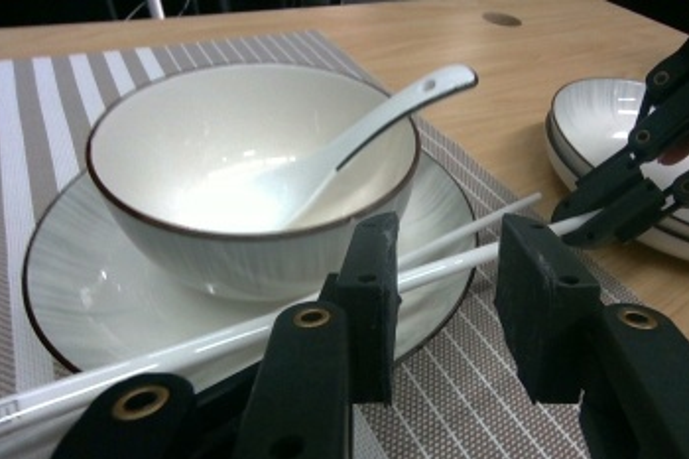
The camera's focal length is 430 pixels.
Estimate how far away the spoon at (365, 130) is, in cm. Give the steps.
Real size: about 9.0 cm
Endpoints: (284, 193), (451, 65)
Size in pixels = sqrt((451 - 284)^2 + (193 - 65)^2) = 210 px
Depth = focal length * real size / size in pixels = 430 * 9.0 / 210 = 18.4 cm
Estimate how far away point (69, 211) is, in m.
0.177
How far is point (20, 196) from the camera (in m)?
0.219
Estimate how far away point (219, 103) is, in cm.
18.9
